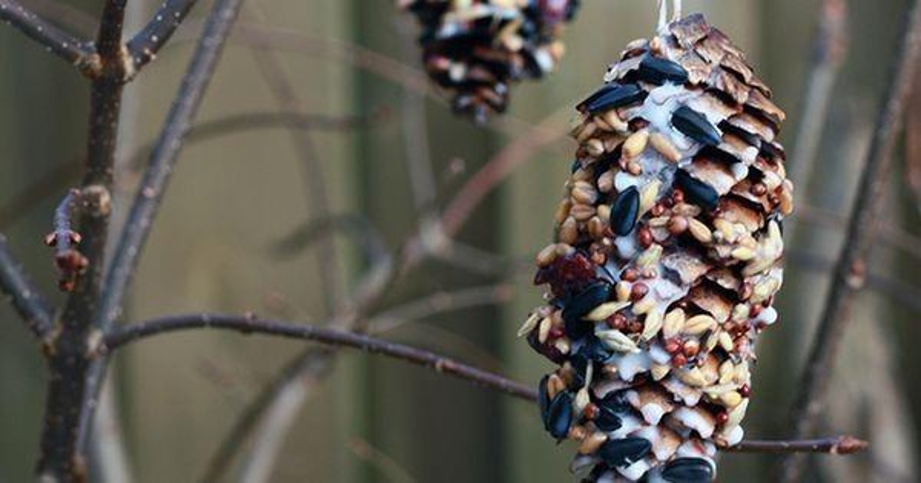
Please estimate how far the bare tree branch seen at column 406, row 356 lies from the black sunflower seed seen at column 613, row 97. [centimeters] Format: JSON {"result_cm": 6.9}
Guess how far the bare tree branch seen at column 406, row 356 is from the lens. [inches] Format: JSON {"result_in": 14.1}
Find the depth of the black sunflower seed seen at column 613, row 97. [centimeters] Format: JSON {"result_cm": 32.3}
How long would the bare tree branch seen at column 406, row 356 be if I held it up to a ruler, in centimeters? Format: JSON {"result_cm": 14.3}
